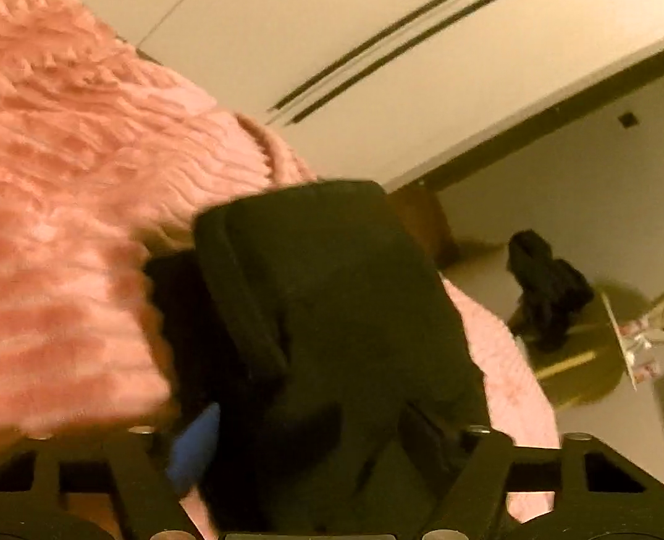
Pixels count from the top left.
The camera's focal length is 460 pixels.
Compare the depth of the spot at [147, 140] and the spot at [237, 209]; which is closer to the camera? spot at [237, 209]
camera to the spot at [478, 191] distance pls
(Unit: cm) 250.1
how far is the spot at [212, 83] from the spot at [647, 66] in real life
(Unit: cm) 245.4
